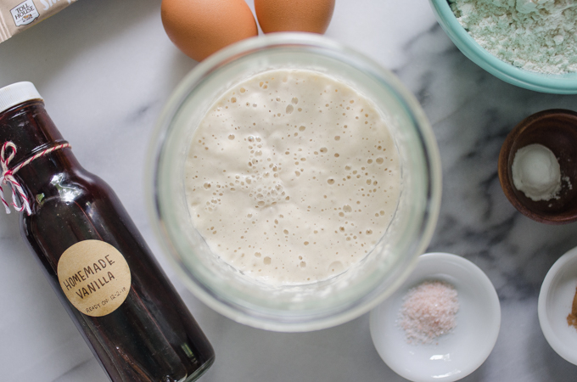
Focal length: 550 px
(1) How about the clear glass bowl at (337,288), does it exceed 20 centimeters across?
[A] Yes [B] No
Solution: B
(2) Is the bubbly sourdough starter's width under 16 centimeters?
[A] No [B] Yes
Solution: B
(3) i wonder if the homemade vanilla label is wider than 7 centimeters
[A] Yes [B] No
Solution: B
